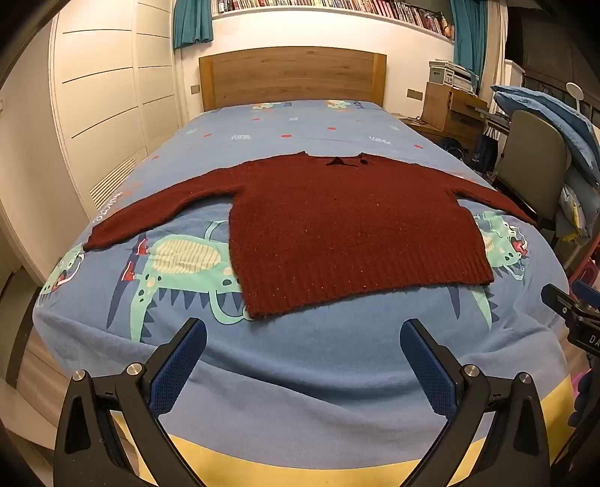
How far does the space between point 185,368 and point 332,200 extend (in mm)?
400

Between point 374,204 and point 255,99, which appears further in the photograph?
point 255,99

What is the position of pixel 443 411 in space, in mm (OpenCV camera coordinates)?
(51, 57, 56)

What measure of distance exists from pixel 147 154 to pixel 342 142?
132.9cm

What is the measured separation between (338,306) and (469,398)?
242 mm

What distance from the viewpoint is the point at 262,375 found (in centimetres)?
23.6

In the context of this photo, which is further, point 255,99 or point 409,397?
point 255,99

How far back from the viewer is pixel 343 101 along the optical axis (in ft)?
5.088

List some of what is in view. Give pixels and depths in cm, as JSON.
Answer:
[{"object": "dark red sweater", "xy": [338, 225], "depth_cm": 38.0}, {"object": "bed", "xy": [300, 124], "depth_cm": 95.9}]

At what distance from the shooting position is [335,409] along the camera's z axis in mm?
208

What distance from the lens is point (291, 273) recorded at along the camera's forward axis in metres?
0.316

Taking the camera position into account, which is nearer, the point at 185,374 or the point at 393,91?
the point at 185,374

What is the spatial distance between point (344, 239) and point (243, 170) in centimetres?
33.4

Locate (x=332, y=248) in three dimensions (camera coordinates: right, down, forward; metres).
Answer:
(0.046, -0.006, 0.346)

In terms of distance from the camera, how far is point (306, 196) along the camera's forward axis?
44.7cm

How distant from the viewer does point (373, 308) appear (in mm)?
285

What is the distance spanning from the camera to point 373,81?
4.921ft

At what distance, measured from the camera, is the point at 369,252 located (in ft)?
1.110
